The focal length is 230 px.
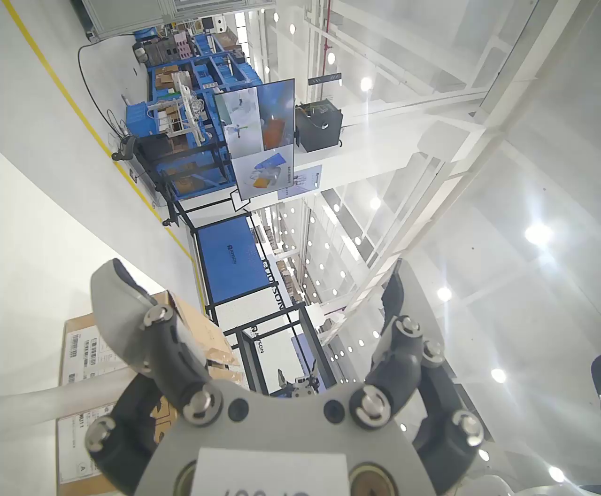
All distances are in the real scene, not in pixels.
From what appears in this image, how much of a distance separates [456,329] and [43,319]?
17.179 ft

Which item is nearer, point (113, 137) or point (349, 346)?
point (113, 137)

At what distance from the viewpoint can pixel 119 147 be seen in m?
2.191

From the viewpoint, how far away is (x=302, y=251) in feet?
20.387

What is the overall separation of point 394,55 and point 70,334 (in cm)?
491.0

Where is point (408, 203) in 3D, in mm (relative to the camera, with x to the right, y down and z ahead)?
(2424, -980, 4443)

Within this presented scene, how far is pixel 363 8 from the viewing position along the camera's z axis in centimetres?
340.5

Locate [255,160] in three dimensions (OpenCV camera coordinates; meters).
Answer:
(-0.392, -1.137, 2.776)

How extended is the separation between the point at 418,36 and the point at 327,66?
1.725 m

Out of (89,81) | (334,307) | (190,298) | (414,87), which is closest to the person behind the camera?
(89,81)

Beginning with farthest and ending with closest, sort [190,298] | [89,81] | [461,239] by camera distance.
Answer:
[461,239], [190,298], [89,81]

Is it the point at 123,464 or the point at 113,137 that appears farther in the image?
the point at 113,137

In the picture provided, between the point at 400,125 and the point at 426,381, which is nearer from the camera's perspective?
the point at 426,381

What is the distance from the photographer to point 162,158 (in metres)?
2.565

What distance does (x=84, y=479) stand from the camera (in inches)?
8.46

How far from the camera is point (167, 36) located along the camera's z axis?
359.0cm

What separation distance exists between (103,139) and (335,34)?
4.231 m

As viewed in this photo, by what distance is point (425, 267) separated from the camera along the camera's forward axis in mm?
4545

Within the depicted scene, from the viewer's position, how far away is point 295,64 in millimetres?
4489

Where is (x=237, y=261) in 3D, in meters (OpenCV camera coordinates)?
(-0.835, 0.156, 3.771)

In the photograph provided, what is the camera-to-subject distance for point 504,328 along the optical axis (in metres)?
3.357

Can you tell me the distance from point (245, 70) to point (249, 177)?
2.193 metres

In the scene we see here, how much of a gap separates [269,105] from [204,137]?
1036 millimetres
